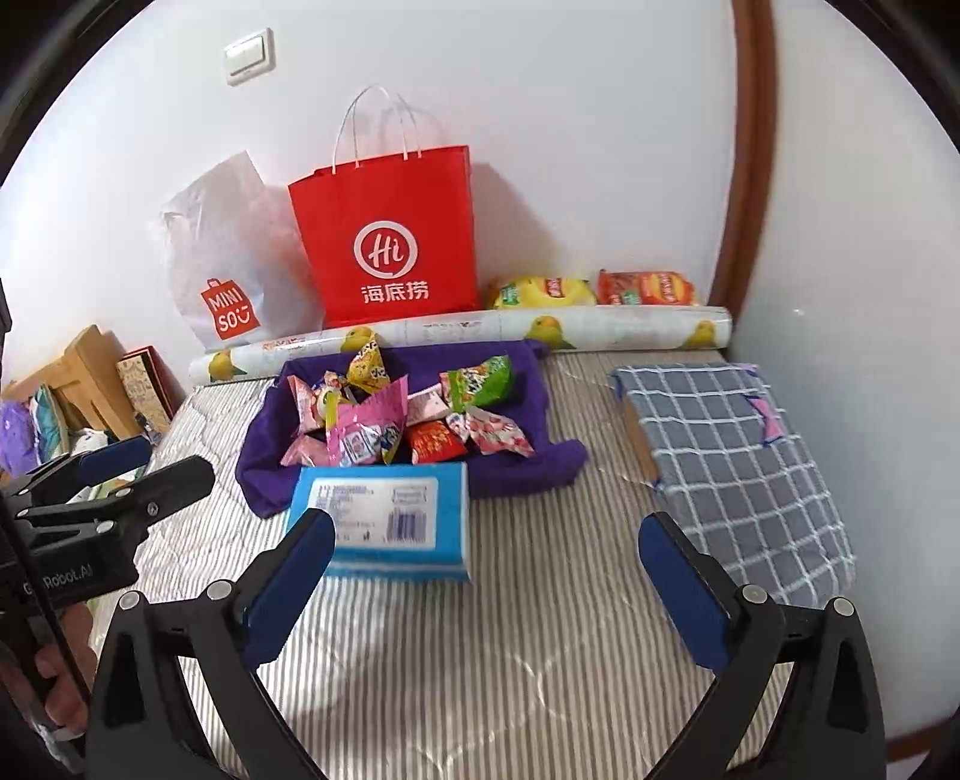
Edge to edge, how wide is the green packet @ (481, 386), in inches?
I'd say 1.8 inches.
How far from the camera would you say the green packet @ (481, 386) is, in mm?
The depth is 395 millimeters.
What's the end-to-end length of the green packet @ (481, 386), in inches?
Roughly 3.2 inches at its longest.
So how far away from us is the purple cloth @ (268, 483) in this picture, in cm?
That's 33.0 centimeters.
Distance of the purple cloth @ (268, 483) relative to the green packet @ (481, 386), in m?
Close to 0.252 meters.
